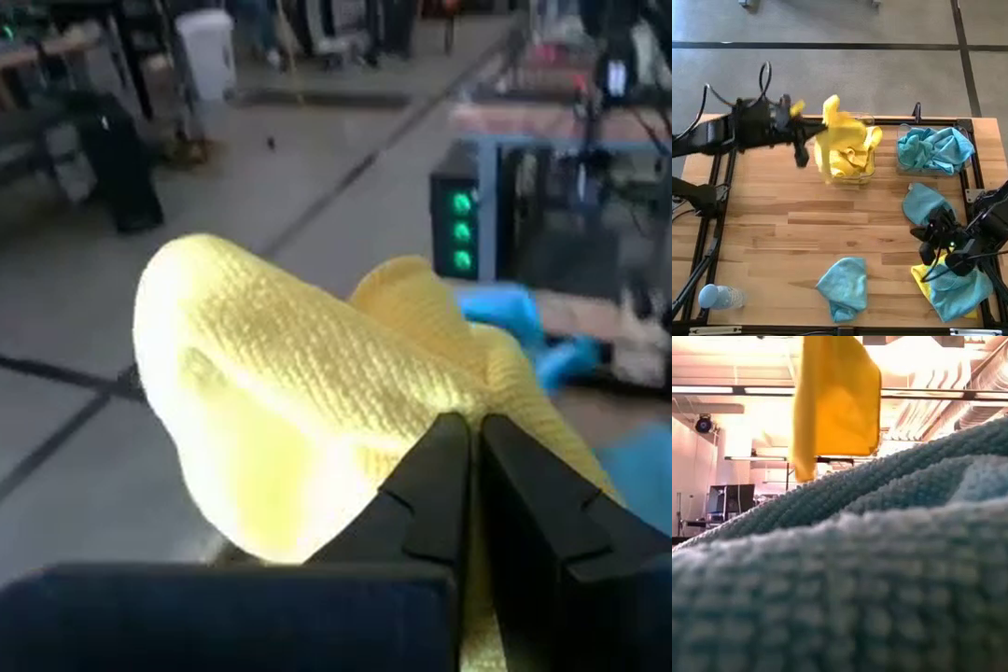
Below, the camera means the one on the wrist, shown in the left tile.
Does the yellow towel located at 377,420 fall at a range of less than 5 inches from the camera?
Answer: Yep.
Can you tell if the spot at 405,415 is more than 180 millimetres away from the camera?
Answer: Nope.
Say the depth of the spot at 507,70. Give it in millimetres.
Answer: 1819 millimetres.
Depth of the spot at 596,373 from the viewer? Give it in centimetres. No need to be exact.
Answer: 66 centimetres.
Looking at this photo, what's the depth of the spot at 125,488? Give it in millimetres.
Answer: 1858 millimetres.
